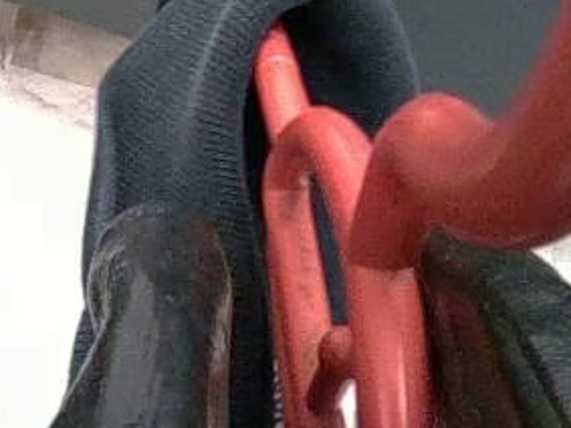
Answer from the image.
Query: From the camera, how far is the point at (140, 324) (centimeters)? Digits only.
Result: 7.3
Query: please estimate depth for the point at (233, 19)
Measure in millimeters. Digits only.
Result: 128
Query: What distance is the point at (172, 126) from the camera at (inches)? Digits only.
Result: 5.0
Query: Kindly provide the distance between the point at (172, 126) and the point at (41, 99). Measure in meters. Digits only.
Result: 1.134
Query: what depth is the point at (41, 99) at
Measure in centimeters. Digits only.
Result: 119.7
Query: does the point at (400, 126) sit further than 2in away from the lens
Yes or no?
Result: yes
